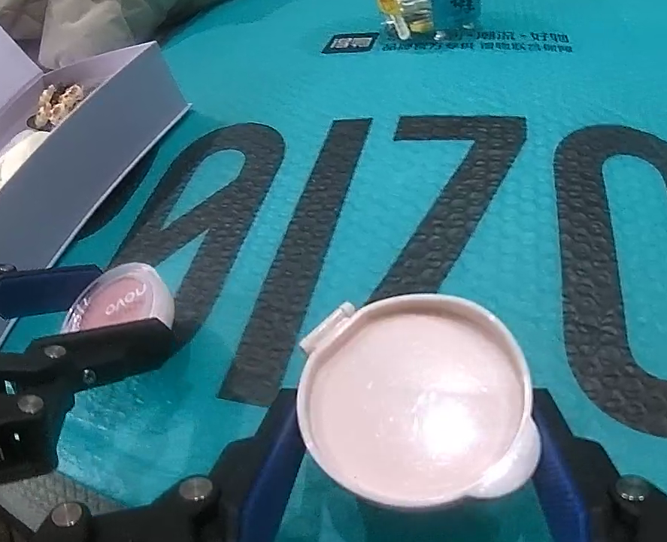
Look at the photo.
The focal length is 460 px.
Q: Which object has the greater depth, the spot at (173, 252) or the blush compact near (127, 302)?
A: spot at (173, 252)
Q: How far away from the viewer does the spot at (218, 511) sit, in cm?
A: 7.6
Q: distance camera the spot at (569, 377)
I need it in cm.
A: 13.8
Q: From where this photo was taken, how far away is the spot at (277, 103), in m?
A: 0.291
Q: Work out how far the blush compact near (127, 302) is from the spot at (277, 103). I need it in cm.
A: 18.1
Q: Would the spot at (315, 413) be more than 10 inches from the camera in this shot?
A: No.
